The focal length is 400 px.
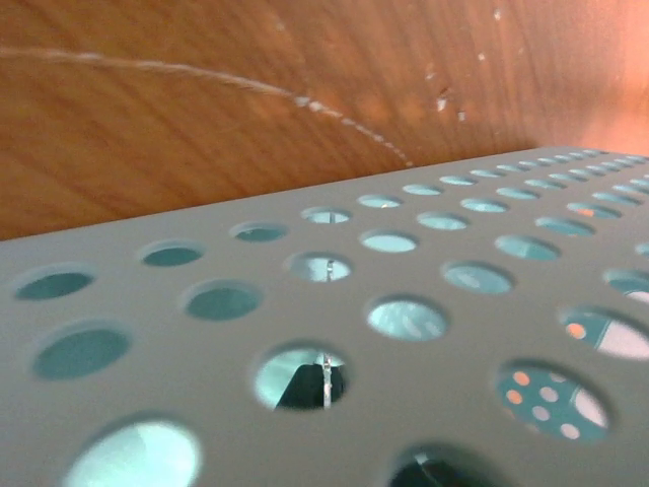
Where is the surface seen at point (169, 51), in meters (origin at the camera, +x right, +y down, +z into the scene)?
(-0.026, -0.034, 0.069)

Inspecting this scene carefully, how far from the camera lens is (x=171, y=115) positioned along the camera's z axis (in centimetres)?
7.3

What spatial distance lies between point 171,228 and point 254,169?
0.079ft

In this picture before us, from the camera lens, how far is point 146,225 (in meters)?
0.07

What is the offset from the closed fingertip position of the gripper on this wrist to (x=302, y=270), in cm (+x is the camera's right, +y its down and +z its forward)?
(-0.5, -3.0, -2.4)

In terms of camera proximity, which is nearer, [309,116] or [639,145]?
[309,116]

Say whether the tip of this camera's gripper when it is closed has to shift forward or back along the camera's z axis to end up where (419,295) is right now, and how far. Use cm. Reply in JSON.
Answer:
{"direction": "back", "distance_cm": 2.8}

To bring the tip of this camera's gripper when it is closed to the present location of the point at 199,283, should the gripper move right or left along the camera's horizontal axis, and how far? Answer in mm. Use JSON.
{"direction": "left", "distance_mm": 20}

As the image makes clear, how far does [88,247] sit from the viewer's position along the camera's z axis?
0.07 m

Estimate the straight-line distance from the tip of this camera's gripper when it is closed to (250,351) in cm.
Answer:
5.1

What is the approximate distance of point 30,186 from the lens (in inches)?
2.48

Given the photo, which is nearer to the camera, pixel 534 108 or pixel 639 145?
pixel 534 108

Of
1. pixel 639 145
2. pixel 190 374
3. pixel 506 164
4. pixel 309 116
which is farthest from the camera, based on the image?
pixel 639 145

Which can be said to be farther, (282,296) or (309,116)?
(309,116)

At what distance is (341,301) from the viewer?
0.203ft

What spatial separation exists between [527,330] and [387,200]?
0.166 feet

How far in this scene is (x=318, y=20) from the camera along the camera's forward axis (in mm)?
85

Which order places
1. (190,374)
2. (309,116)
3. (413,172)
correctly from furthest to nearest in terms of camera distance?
(413,172), (309,116), (190,374)

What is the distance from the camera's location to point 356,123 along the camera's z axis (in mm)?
104

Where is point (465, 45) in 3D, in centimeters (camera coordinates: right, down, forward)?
(4.5, -6.1, 12.1)

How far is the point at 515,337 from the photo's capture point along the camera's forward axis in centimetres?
6.0

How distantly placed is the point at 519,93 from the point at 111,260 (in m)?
0.16

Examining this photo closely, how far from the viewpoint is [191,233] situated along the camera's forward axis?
0.07 metres

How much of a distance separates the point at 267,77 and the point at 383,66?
36 millimetres

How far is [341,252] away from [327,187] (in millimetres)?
31

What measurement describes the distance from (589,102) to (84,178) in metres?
0.24

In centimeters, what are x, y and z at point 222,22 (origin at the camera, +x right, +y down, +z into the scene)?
(-1.8, -4.1, 7.2)
